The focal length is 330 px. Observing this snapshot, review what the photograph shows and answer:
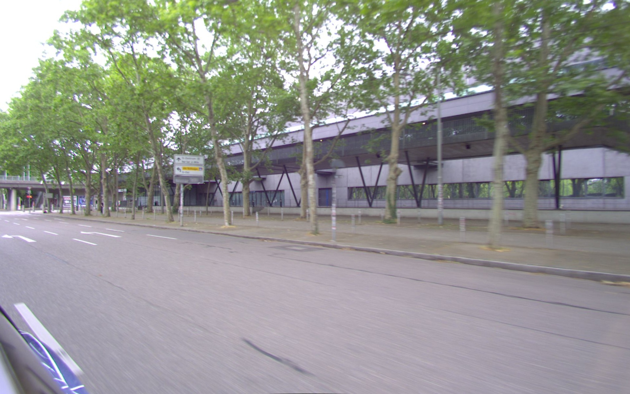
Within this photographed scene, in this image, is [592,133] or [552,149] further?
[592,133]

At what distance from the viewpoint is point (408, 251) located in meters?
10.3

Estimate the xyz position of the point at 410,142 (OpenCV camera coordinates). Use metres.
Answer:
(7.93, -4.14, 25.84)

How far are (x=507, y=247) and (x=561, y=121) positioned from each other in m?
14.0

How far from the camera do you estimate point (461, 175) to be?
114 ft

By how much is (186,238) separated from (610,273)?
47.9 feet

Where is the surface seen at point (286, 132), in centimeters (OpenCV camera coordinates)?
(-206, -532, 2820)

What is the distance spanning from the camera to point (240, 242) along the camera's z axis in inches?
536

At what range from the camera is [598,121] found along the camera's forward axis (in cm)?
1645

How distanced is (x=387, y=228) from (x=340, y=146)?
36.6 feet

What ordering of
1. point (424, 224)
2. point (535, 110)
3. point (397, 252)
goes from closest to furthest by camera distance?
point (397, 252)
point (535, 110)
point (424, 224)

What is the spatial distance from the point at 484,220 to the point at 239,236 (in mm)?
16522

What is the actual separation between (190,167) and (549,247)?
19.8 metres

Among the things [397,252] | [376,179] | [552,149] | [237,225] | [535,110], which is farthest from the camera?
[376,179]

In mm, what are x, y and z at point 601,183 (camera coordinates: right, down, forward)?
(24568, -1010, 27553)

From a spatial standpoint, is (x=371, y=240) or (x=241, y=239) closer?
(x=371, y=240)

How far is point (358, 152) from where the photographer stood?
29.2 meters

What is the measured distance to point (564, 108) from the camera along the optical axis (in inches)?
649

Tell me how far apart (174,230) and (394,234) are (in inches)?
532

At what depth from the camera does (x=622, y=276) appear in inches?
274

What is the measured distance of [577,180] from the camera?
28.6 meters

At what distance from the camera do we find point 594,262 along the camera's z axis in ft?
26.8

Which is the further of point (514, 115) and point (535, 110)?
point (514, 115)
